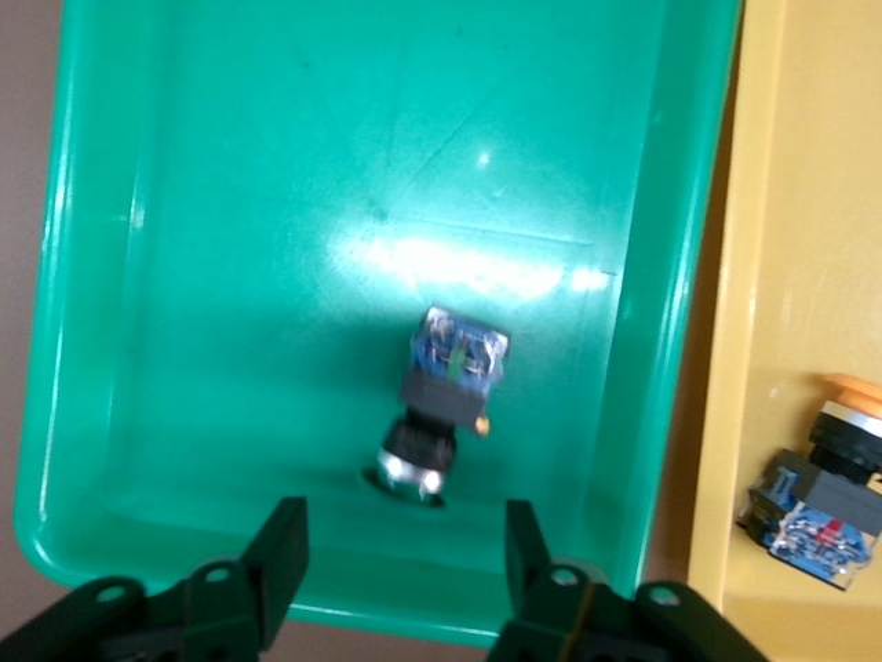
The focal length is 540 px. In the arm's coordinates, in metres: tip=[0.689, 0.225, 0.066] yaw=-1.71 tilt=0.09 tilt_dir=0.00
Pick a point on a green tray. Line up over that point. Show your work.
Green tray: pixel (283, 175)
Going straight down, the gripper lands at: (416, 488)
Gap right in the image ≈ -0.056 m
Gap up in the image ≈ 0.126 m
Image right, in the arm's axes = (cos(yaw), sin(yaw)) = (cos(-1.71), sin(-1.71)) = (-0.139, -0.990)
Image up, in the arm's axes = (-sin(yaw), cos(yaw)) = (0.990, -0.139)
Move = gap right * image right + gap up * image up = -0.056 * (-0.139, -0.990) + 0.126 * (0.990, -0.139) = (0.133, 0.038) m
Goal = tip + move = (0.689, 0.225) + (0.133, 0.038) = (0.822, 0.263) m
Length of the move = sqrt(0.133^2 + 0.038^2) = 0.138 m
Lined up before the move (within 0.02 m)? 0.138 >= 0.02, so no
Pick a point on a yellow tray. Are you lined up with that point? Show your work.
Yellow tray: pixel (801, 275)
Going straight down, the gripper lands at: (416, 488)
Gap right in the image ≈ 0.163 m
Gap up in the image ≈ 0.080 m
Image right, in the arm's axes = (cos(yaw), sin(yaw)) = (cos(-1.71), sin(-1.71)) = (-0.139, -0.990)
Image up, in the arm's axes = (-sin(yaw), cos(yaw)) = (0.990, -0.139)
Move = gap right * image right + gap up * image up = 0.163 * (-0.139, -0.990) + 0.080 * (0.990, -0.139) = (0.057, -0.172) m
Goal = tip + move = (0.689, 0.225) + (0.057, -0.172) = (0.746, 0.053) m
Length of the move = sqrt(0.057^2 + (-0.172)^2) = 0.181 m
Lined up (within 0.02 m)? 0.181 >= 0.02, so no
